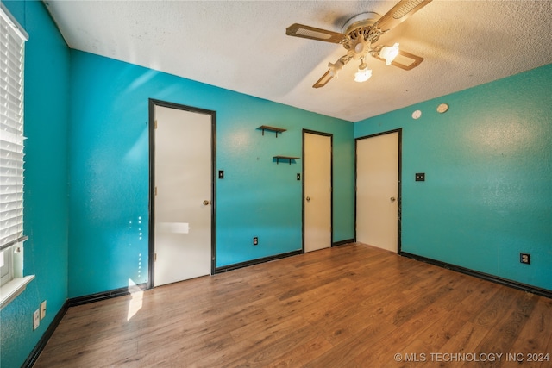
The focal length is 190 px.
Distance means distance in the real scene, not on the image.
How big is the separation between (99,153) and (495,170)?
4534mm

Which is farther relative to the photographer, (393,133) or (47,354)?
(393,133)

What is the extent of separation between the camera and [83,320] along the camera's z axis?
1.69 metres

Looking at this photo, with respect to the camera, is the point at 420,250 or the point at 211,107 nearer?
the point at 211,107

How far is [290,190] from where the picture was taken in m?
3.22

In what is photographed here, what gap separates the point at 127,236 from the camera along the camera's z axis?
2.08 m

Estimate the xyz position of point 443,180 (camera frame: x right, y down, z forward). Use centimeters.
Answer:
(244, -5, 280)

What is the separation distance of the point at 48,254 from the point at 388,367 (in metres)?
2.61

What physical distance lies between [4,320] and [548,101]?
4.73 m

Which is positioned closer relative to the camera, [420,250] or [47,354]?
[47,354]

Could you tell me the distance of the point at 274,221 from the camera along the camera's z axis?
10.1ft

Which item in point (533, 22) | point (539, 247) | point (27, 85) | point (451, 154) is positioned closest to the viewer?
point (27, 85)

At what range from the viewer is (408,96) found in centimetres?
284

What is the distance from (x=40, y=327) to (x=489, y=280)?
14.6ft

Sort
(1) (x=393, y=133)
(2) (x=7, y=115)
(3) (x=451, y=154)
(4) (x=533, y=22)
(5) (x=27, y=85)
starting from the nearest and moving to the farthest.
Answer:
(2) (x=7, y=115) < (5) (x=27, y=85) < (4) (x=533, y=22) < (3) (x=451, y=154) < (1) (x=393, y=133)

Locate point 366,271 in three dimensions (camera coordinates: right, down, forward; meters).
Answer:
(1.24, 1.20, 2.62)

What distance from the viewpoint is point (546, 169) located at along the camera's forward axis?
2.07 m

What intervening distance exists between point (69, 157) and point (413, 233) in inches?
178

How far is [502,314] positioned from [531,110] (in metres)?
2.18

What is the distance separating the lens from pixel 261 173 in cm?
294

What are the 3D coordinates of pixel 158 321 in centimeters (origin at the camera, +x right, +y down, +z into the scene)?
(-103, 120, 168)

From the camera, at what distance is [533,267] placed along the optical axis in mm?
2131

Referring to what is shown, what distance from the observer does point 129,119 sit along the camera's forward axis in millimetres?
2104
